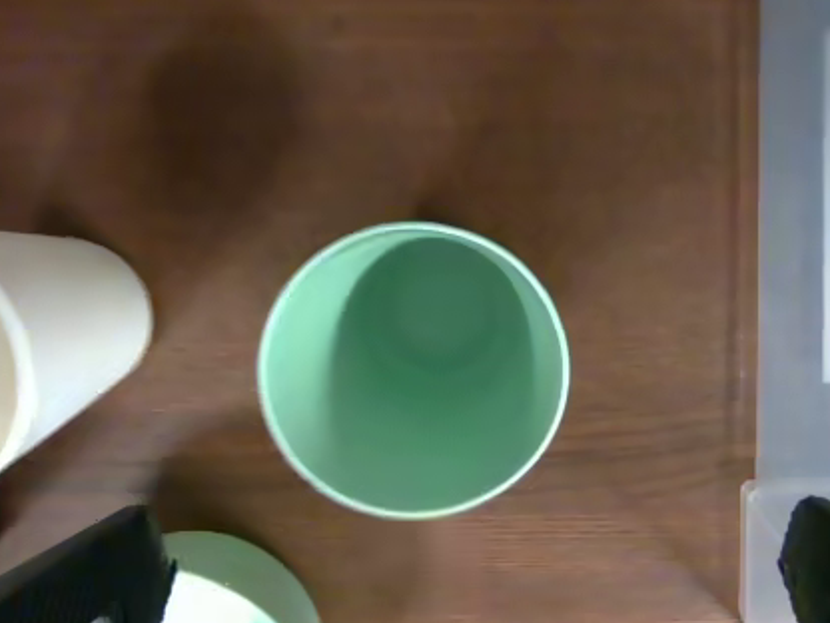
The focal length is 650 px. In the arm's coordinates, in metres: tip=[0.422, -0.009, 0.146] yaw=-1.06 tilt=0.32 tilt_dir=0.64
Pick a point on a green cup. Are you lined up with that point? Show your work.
Green cup: at (415, 372)
Spot straight below the gripper: (497, 347)
Gap right in the image ≈ -0.031 m
Gap up in the image ≈ -0.012 m
Image right, in the arm's axes = (cos(yaw), sin(yaw)) = (cos(-1.06), sin(-1.06)) = (0.489, -0.872)
Image up, in the arm's axes = (-sin(yaw), cos(yaw)) = (0.872, 0.489)
Move = gap right × image right + gap up × image up = -0.031 × (0.489, -0.872) + (-0.012) × (0.872, 0.489) = (-0.026, 0.021) m
New position = tip + move = (0.422, -0.009) + (-0.026, 0.021) = (0.396, 0.012) m
Length of the move = √((-0.026)² + 0.021²) = 0.033 m
Lined up (within 0.02 m)? 0.033 ≥ 0.02, so no
